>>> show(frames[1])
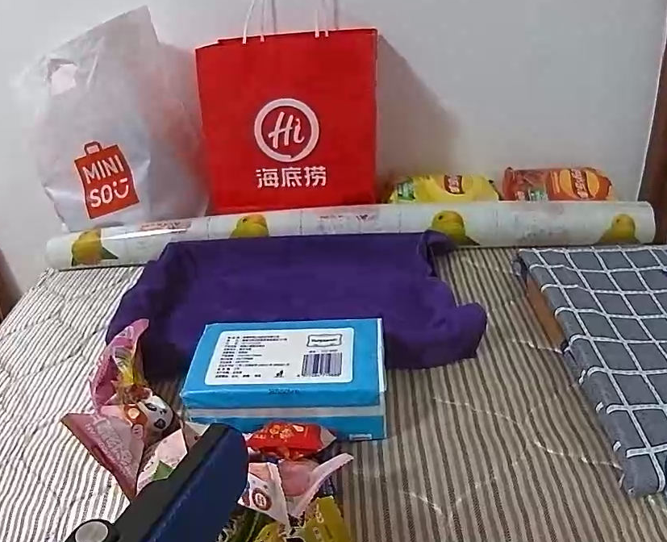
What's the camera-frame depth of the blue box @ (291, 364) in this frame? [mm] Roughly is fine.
About 372mm.
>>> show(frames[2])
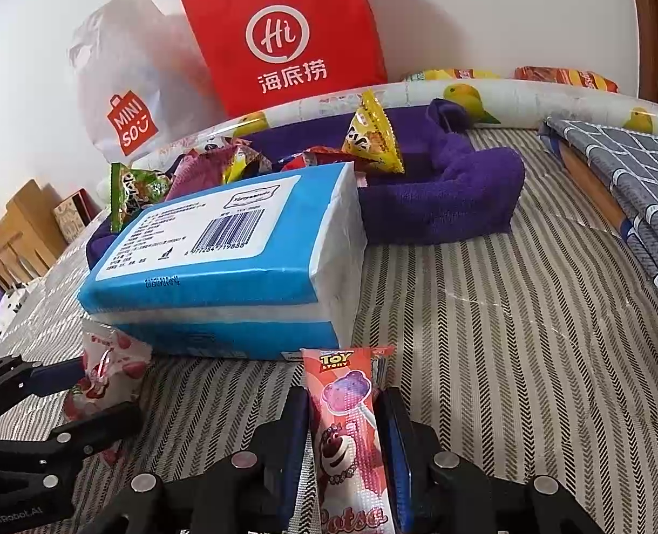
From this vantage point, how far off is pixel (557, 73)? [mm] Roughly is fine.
About 336mm.
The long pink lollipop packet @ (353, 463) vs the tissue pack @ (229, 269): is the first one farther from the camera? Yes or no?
No.
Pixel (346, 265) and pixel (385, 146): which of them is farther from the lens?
Pixel (385, 146).
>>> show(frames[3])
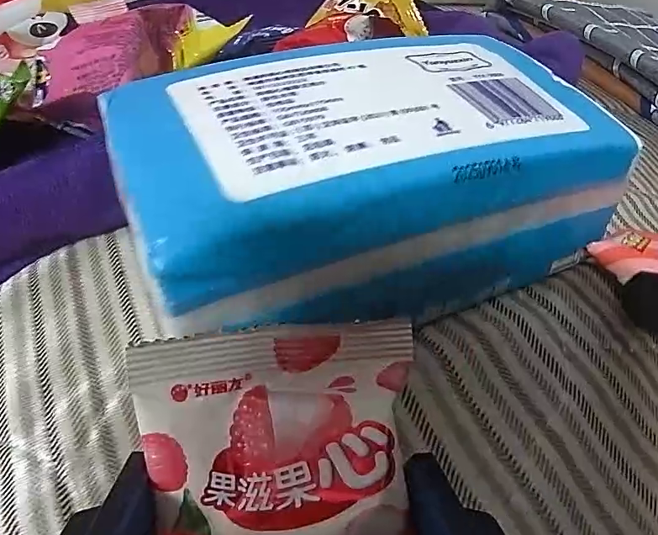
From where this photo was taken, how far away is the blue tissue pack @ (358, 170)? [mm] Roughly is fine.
About 113mm.
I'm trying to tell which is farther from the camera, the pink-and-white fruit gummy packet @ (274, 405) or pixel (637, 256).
Pixel (637, 256).
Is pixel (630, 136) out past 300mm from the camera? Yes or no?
No.
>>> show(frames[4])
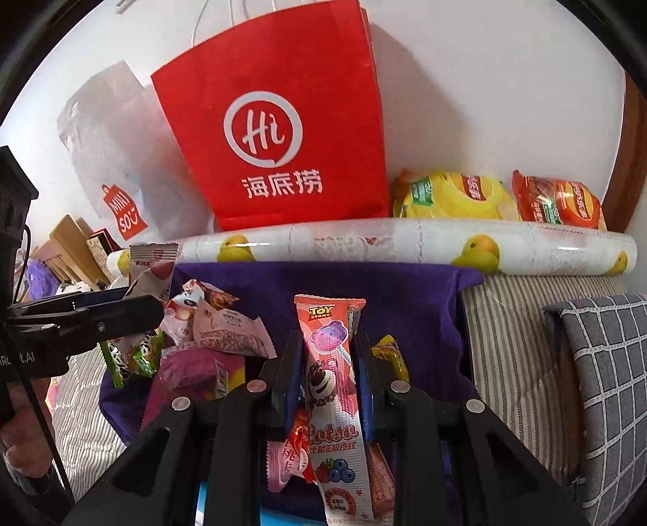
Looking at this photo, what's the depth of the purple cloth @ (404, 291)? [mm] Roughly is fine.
About 213mm.
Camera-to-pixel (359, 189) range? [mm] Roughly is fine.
About 241mm.
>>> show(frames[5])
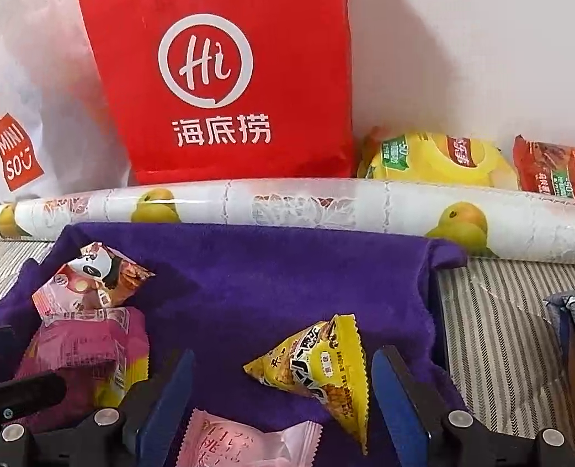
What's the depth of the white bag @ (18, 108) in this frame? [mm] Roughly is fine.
About 255mm.
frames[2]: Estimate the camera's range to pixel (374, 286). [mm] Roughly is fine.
About 178mm.
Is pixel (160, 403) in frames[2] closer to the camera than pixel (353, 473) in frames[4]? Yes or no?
No.
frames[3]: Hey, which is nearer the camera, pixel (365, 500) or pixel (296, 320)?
Pixel (365, 500).
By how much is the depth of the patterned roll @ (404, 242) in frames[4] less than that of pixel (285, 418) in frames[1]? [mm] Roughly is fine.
147mm.
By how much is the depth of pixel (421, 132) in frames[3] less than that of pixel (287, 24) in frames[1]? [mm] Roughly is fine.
518mm.
